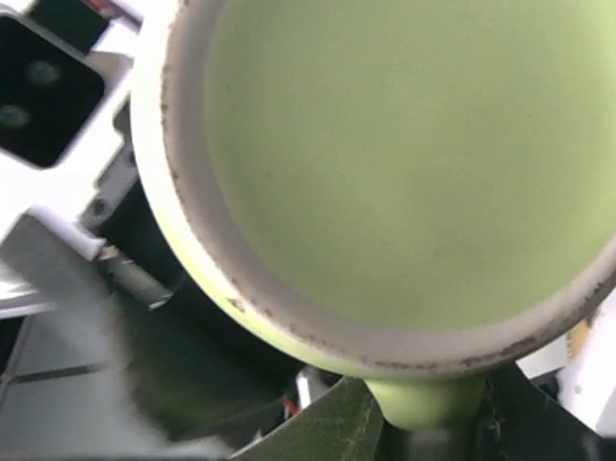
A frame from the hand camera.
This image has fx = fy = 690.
Not the pixel distance, the real one: how far is the spot at (374, 452) from the spot at (27, 258)?
1: 29.9cm
2: 17.8cm
3: 50.2cm
2
Not the pixel distance, the real one: how far is the spot at (29, 339) from the spot at (495, 236)?
1: 361.2cm
2: 608.4cm
1
Not the pixel distance, the real one: how far is the spot at (177, 120) from the spot at (77, 310)?
1: 8.0cm
2: 13.6cm
3: 23.1cm
4: 39.2cm
2
